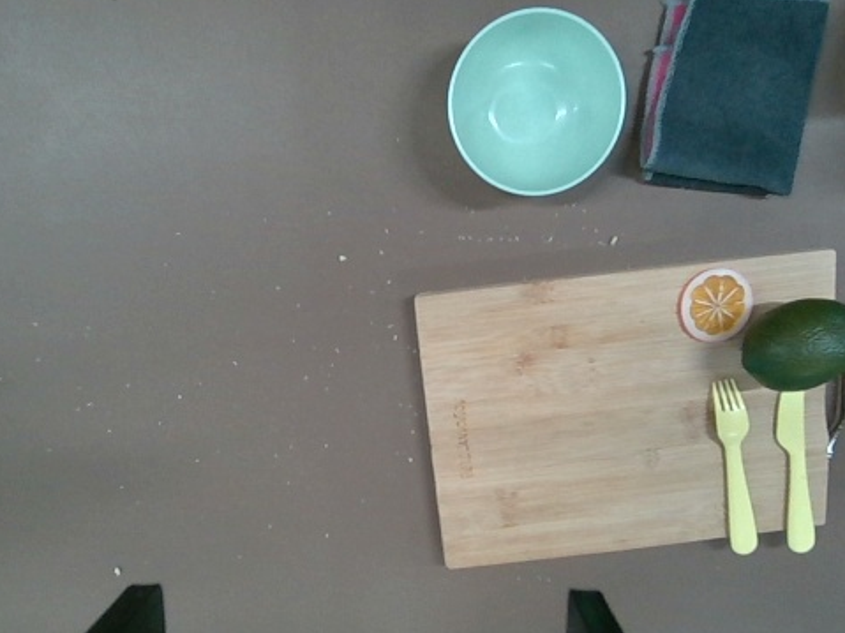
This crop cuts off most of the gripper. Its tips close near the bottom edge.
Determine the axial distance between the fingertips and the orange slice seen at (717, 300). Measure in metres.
0.369 m
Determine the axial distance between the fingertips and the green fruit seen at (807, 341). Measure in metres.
0.320 m
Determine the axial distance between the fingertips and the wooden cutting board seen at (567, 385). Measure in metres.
0.381 m
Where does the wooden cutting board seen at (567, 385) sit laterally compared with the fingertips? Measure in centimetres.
right by 13.4 cm
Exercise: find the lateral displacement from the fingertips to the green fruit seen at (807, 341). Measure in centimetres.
right by 29.0 cm
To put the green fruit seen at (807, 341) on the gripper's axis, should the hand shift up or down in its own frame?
up
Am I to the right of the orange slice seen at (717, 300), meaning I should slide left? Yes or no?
no
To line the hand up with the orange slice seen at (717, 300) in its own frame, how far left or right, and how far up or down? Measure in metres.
right by 0.246 m, then up by 0.061 m
